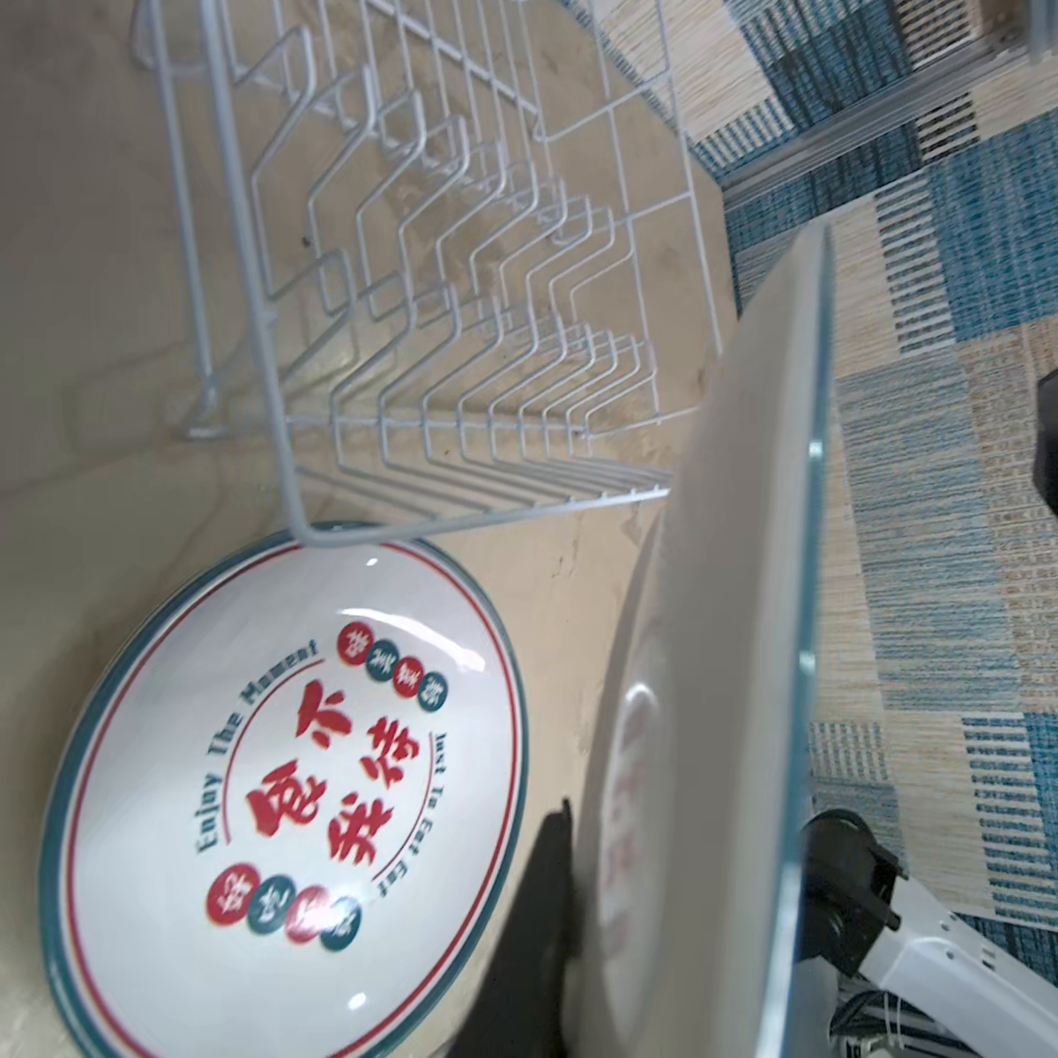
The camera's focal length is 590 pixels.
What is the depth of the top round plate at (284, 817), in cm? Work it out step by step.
Actual span: about 19.8 cm
Edges: (53, 793), (522, 798)
Span in the image = sqrt((522 - 53)^2 + (798 - 793)^2) = 469 px
Depth = focal length * actual span / span in the image = 590 * 19.8 / 469 = 24.9 cm
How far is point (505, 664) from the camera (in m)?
0.331
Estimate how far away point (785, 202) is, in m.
0.840
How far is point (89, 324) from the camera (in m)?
0.224
